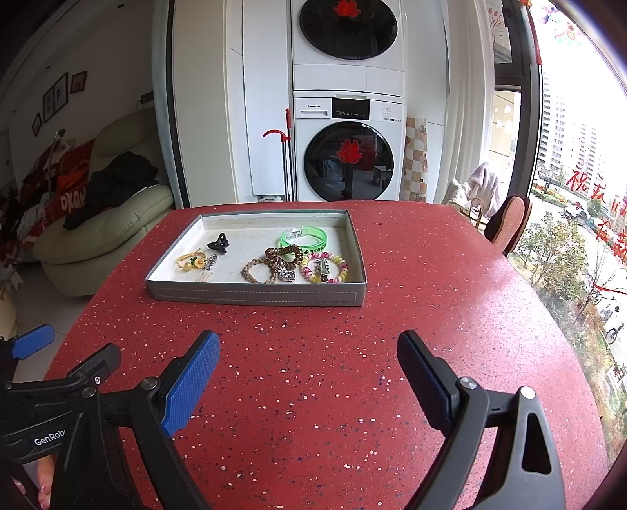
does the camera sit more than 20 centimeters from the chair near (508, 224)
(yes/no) Yes
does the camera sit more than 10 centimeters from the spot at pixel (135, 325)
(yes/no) Yes
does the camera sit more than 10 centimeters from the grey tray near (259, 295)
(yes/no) Yes
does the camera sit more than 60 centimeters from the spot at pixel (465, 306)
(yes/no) No
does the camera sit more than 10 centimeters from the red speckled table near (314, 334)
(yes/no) Yes
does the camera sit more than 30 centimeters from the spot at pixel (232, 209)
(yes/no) Yes
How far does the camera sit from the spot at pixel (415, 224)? 46.6 centimeters
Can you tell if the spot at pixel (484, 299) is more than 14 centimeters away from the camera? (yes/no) Yes
